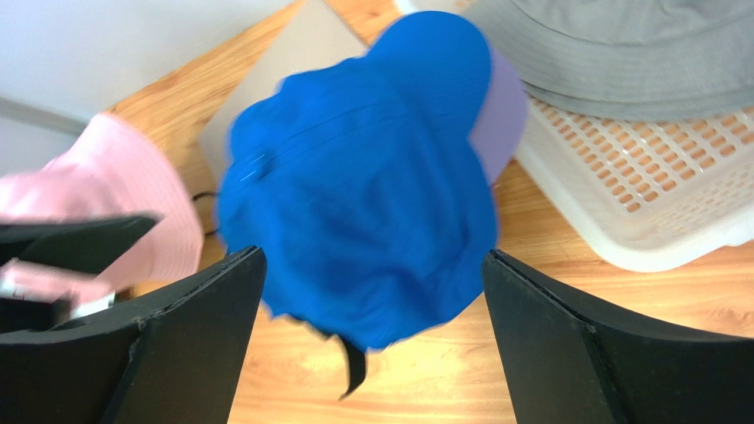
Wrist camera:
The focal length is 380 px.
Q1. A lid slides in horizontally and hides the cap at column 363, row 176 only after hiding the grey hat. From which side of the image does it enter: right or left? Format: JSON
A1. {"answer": "right"}

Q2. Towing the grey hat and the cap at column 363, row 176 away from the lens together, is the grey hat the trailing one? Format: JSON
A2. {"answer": "no"}

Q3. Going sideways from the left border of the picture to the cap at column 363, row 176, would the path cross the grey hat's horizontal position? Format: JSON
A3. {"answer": "no"}

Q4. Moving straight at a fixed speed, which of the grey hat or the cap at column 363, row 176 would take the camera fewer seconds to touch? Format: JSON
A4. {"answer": "the cap"}

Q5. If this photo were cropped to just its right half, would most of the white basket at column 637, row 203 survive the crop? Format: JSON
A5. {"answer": "yes"}

